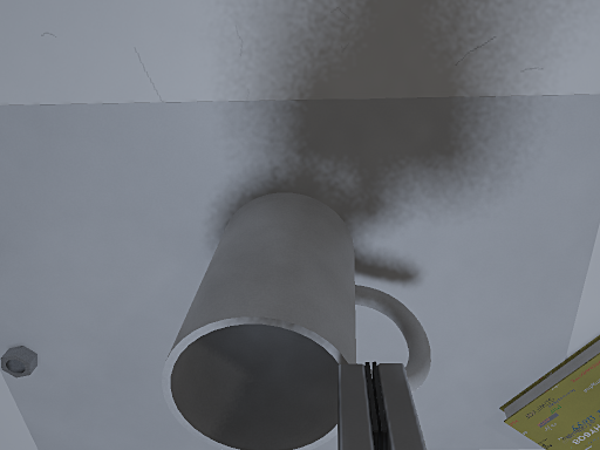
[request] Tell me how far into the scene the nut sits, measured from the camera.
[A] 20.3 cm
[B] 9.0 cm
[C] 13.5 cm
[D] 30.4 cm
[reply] D
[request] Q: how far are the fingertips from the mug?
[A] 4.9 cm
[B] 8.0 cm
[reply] B
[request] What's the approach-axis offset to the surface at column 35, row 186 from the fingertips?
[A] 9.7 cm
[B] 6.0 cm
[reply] A
